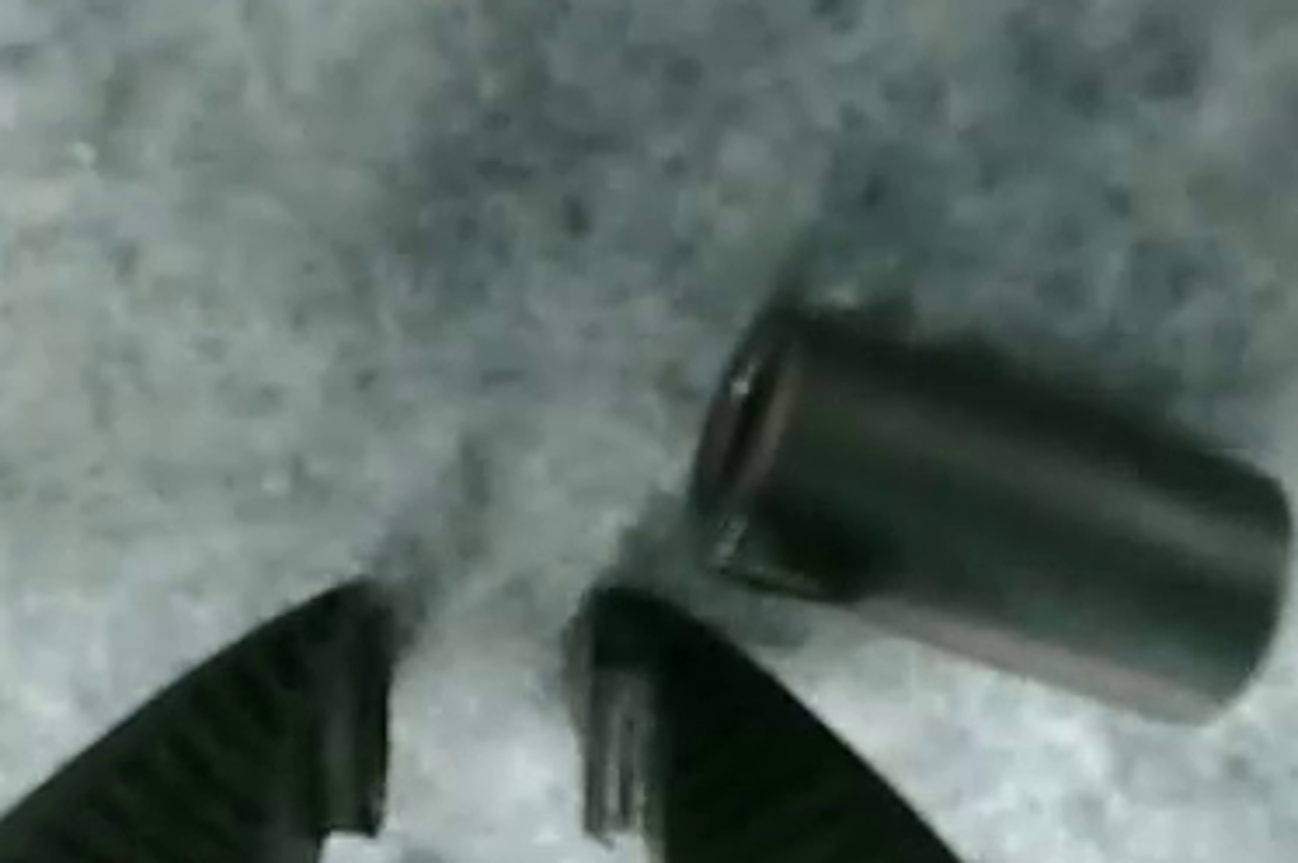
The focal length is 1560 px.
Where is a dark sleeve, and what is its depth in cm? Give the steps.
Location: (993, 506)
Edge pixels: (950, 654), (1041, 368)
Size in the image = √((1041 − 950)² + (654 − 368)²) = 300 px
Real size ≈ 2.3 cm
Depth = focal length × real size / size in the image = 1560 × 2.3 / 300 = 12.0 cm
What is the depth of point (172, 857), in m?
0.095
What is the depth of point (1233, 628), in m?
0.115
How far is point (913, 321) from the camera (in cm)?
12.3
